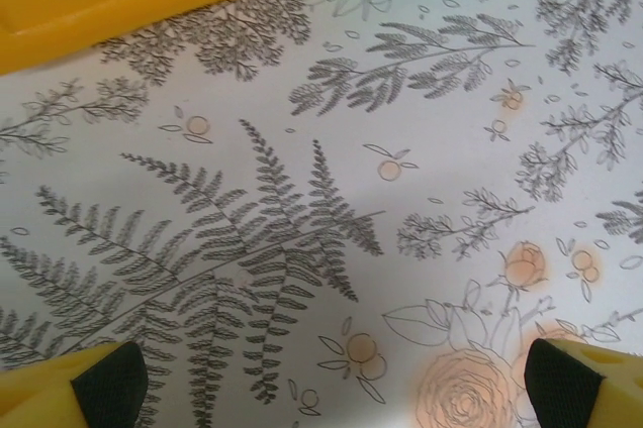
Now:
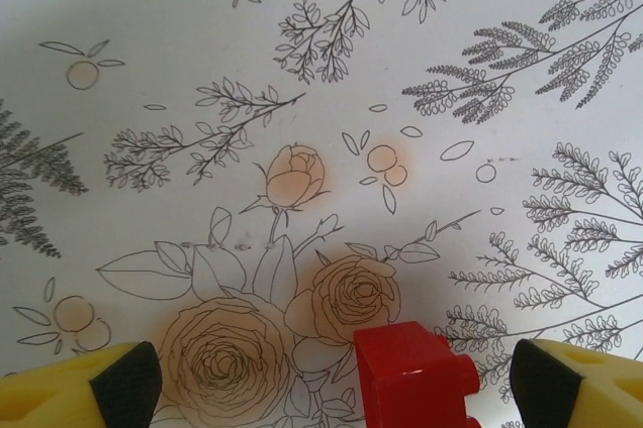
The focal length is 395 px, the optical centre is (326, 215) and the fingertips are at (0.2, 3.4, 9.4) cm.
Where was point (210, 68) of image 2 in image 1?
[474, 179]
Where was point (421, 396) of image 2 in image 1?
out of view
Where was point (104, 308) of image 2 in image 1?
[384, 346]
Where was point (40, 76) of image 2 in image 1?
[361, 166]
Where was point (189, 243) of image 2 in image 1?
[449, 304]
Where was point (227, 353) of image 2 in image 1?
[469, 395]
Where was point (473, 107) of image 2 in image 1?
[642, 233]
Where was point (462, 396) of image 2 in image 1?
out of view
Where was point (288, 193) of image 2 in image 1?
[519, 276]
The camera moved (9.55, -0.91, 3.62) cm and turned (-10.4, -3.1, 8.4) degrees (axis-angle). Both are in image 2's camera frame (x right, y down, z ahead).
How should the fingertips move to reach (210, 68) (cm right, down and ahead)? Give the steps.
In image 1: (474, 179)
Lens distortion: small
With the camera's turn undone = (474, 179) rotated by (10.4, 3.1, -8.4) degrees = (493, 79)
Disparity in x = 493 - 210 = 283 px
Pixels from centre = 493 - 326 = 167 px
Depth = (focal length * move right - pixels from centre * move ahead) / disparity = (395 * 9.55 - 167 * 3.62) / 283 = (3772.25 - 604.54) / 283 = 3167.71 / 283 = 11.2 cm
Right of the camera = (x - centre x) * depth / focal length = (210 - 326) * 11.2 / 395 = -3.3 cm
Down from the camera = (y - centre y) * depth / focal length = (68 - 215) * 11.2 / 395 = -4.2 cm
Offset = (right, down, depth) - fingertips = (-3.3, -4.2, 11.2) - (0.2, 3.4, 9.4) = (-3.5, -7.6, 1.8) cm
Between the fingers? no
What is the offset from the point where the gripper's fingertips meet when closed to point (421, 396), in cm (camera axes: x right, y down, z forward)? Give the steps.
In image 1: out of view, so can't triangulate
Depth ≈ 8.5 cm
Right of the camera = (x - centre x) * depth / focal length = (421 - 326) * 8.5 / 395 = 2.0 cm
Down from the camera = (y - centre y) * depth / focal length = (396 - 215) * 8.5 / 395 = 3.9 cm
Offset = (right, down, depth) - fingertips = (2.0, 3.9, 8.5) - (0.2, 3.4, 9.4) = (1.8, 0.5, -0.9) cm
Between the fingers? yes
